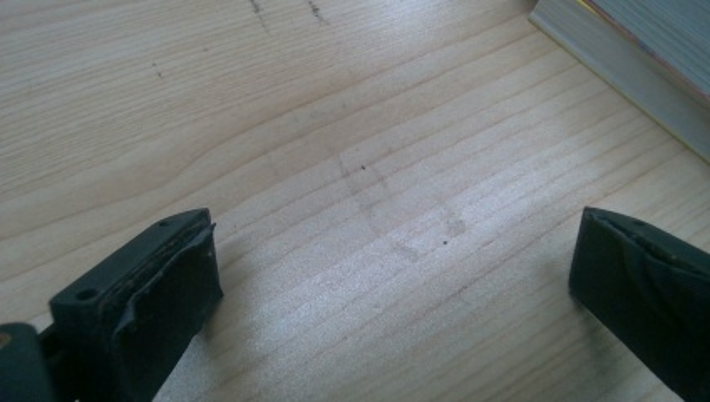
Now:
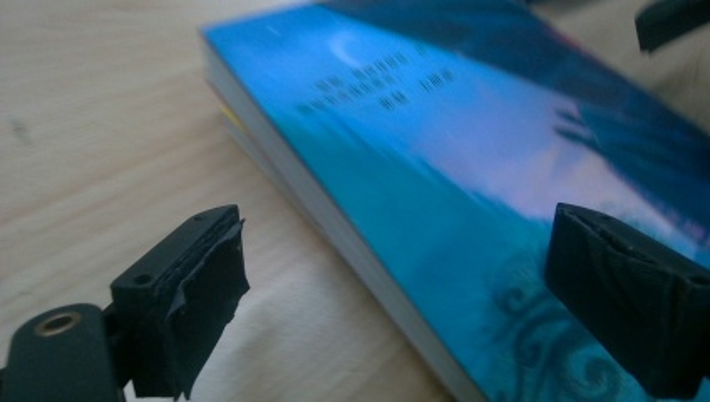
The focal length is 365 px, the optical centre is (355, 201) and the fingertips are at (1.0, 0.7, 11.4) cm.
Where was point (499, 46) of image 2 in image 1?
out of view
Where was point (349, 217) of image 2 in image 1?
out of view
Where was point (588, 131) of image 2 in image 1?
out of view
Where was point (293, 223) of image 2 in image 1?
[644, 124]
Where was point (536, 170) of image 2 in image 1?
out of view
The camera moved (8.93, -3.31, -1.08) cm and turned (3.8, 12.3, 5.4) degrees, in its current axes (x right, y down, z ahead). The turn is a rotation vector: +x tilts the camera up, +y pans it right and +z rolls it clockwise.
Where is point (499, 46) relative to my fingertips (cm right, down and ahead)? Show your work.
Same point in image 1: out of view, so can't triangulate
Depth by eye ≈ 16.7 cm
Right of the camera ≈ 6.7 cm
Down from the camera ≈ -7.2 cm
Offset = (right, down, depth) - fingertips = (6.7, -7.2, 16.7) - (1.0, 0.7, 11.4) = (5.7, -7.9, 5.3) cm
Is that point where the fingertips would close? no
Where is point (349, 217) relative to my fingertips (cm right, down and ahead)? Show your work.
Same point in image 1: out of view, so can't triangulate
Depth by eye ≈ 11.1 cm
Right of the camera = (x - centre x) * depth / focal length = (349 - 355) * 11.1 / 365 = -0.2 cm
Down from the camera = (y - centre y) * depth / focal length = (217 - 201) * 11.1 / 365 = 0.5 cm
Offset = (right, down, depth) - fingertips = (-0.2, 0.5, 11.1) - (1.0, 0.7, 11.4) = (-1.2, -0.2, -0.3) cm
Is that point where the fingertips would close? yes
